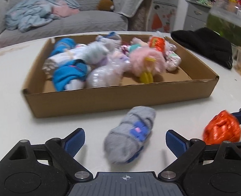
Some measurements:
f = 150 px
### For the surface at 79,22 and the grey sock roll at 130,137, whose distance to the camera is larger?
The surface at 79,22.

### For the surface at 238,74 and the surface at 107,163, whose distance to the camera is larger?
The surface at 238,74.

### For the surface at 71,160 and the surface at 147,143, whose distance to the camera is larger?
The surface at 147,143.

### For the surface at 88,85 and the surface at 194,73, whose distance to the camera is larger?
The surface at 194,73.

### What distance separates the surface at 147,143 from the grey sock roll at 130,137? Round it.
2 inches.

### Give the 3D distance separating the surface at 79,22 and the surface at 71,160. Round it.
49 inches.

### Judging from the image, how far is the surface at 88,85 from the surface at 107,163? Round it.
4 inches.

### Using depth, how far is the surface at 238,74 from the surface at 194,73? Round it.
11 inches.

